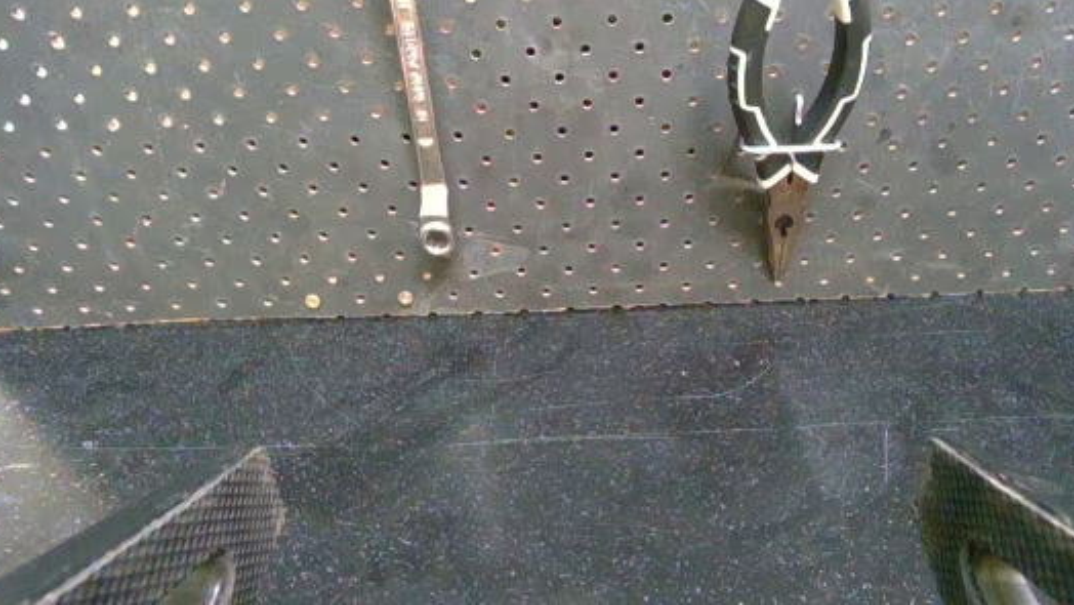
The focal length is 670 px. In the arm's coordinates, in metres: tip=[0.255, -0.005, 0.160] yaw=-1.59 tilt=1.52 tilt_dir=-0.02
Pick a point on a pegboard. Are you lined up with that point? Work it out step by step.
Pegboard: at (177, 165)
Spot straight below the gripper: below the picture
Error right in the picture ≈ -0.221 m
Error up in the picture ≈ 0.230 m
Picture right, in the arm's axes = (cos(yaw), sin(yaw)) = (cos(-1.59), sin(-1.59)) = (-0.019, -1.000)
Picture up, in the arm's axes = (-sin(yaw), cos(yaw)) = (1.000, -0.019)
Move = error right × picture right + error up × picture up = -0.221 × (-0.019, -1.000) + 0.230 × (1.000, -0.019) = (0.234, 0.217) m
New position = tip + move = (0.255, -0.005) + (0.234, 0.217) = (0.489, 0.212) m
Distance to move = √(0.234² + 0.217²) = 0.319 m
Lined up (within 0.02 m)? 0.319 ≥ 0.02, so no
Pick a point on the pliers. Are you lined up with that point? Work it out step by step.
Pliers: at (788, 142)
Spot straight below the gripper: below the picture
Error right in the picture ≈ 0.080 m
Error up in the picture ≈ 0.227 m
Picture right, in the arm's axes = (cos(yaw), sin(yaw)) = (cos(-1.59), sin(-1.59)) = (-0.019, -1.000)
Picture up, in the arm's axes = (-sin(yaw), cos(yaw)) = (1.000, -0.019)
Move = error right × picture right + error up × picture up = 0.080 × (-0.019, -1.000) + 0.227 × (1.000, -0.019) = (0.225, -0.084) m
New position = tip + move = (0.255, -0.005) + (0.225, -0.084) = (0.480, -0.089) m
Distance to move = √(0.225² + (-0.084)²) = 0.240 m
Lined up (within 0.02 m)? 0.240 ≥ 0.02, so no
